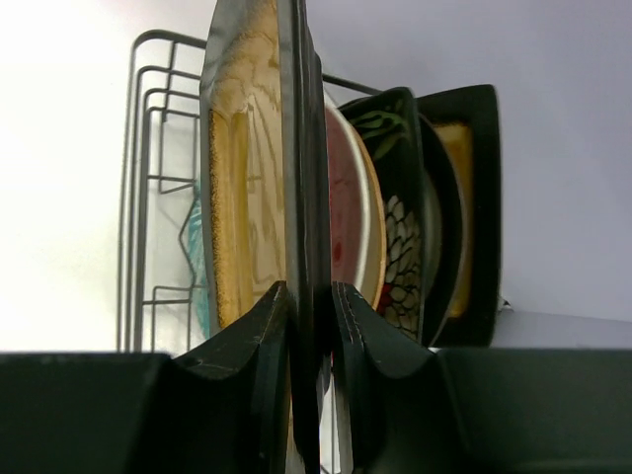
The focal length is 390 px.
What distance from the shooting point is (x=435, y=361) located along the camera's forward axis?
3.3 cm

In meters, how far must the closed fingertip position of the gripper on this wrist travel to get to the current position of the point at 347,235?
0.07

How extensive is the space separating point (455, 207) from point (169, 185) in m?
0.26

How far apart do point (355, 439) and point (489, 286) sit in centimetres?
23.6

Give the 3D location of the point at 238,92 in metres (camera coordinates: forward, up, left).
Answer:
(0.228, 0.084, 0.044)

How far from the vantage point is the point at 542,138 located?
0.39m

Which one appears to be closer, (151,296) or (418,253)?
(418,253)

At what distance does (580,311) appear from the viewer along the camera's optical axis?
1.752 ft

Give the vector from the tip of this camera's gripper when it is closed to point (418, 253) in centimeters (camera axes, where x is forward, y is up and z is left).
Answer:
(10.0, 0.9, -6.7)

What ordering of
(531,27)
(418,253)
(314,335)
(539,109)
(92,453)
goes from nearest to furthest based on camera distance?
(92,453), (314,335), (418,253), (531,27), (539,109)

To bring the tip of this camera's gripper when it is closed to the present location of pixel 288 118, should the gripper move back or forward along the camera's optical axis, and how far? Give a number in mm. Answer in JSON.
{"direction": "back", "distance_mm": 39}

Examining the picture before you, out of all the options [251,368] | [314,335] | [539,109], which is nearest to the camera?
[251,368]

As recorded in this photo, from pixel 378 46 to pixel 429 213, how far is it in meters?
0.26

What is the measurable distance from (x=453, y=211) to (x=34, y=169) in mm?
324

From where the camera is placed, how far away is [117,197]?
1.120ft

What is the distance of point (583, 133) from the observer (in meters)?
0.36

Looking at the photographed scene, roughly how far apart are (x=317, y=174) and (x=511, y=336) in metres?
0.58

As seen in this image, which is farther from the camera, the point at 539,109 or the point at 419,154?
the point at 539,109

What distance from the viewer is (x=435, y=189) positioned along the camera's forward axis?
0.25 meters

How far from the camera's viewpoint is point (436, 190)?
0.25 m

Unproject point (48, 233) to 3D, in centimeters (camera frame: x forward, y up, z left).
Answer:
(31.4, 0.1, 21.5)

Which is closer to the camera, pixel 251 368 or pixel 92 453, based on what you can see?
pixel 92 453

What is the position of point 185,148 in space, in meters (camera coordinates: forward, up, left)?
(0.374, 0.084, 0.123)

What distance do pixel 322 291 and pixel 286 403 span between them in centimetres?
3.6

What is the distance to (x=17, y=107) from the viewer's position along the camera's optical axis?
309 millimetres

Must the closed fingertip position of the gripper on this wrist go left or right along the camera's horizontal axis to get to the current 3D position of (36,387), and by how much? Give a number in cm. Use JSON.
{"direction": "left", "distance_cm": 2.3}

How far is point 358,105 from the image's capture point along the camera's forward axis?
0.916ft
